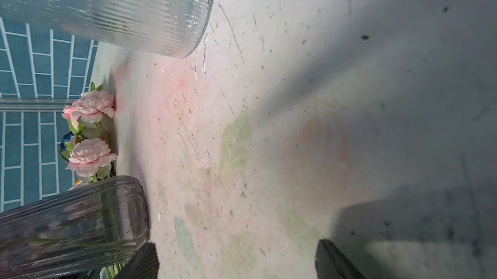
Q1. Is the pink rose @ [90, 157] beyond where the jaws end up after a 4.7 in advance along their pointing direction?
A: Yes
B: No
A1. A

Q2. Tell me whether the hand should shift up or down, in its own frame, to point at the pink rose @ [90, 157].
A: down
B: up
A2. A

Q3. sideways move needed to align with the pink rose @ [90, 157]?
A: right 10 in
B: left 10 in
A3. B

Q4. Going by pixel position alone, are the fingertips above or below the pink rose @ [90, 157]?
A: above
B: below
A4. B

